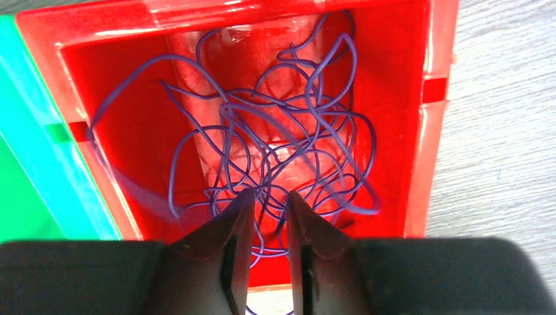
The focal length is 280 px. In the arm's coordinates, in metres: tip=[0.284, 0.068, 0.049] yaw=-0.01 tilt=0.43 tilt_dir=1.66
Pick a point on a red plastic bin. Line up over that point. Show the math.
Red plastic bin: at (91, 41)
Going straight down, the gripper lands at: (272, 165)
Gap right in the picture ≈ -0.047 m
Gap up in the picture ≈ 0.077 m
Picture right, in the arm's axes = (cos(yaw), sin(yaw)) = (cos(-0.01), sin(-0.01)) = (1.000, -0.010)
Picture up, in the arm's axes = (-sin(yaw), cos(yaw)) = (0.010, 1.000)
Move = gap right · picture right + gap up · picture up = -0.047 · (1.000, -0.010) + 0.077 · (0.010, 1.000) = (-0.046, 0.077) m
New position = tip + move = (0.284, 0.068) + (-0.046, 0.077) = (0.238, 0.145) m
Length of the move = √((-0.046)² + 0.077²) = 0.090 m
Lined up before the move (within 0.02 m)? 0.090 ≥ 0.02, so no
